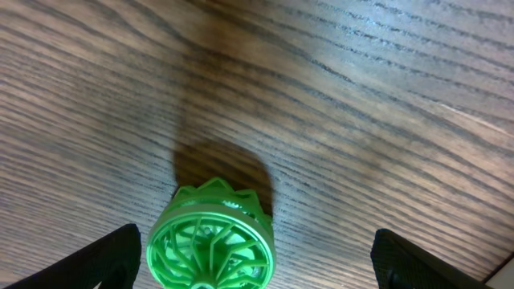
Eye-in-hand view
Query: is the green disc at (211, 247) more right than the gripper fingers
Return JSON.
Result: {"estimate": false}
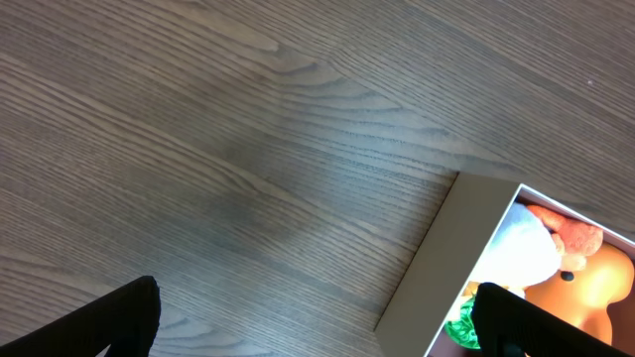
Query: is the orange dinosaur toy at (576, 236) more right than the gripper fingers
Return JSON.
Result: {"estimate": true}
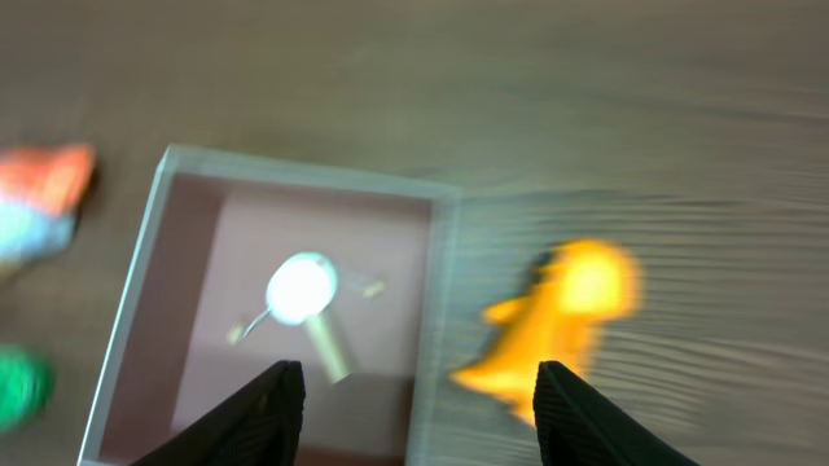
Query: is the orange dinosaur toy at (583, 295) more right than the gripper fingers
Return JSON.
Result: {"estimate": true}
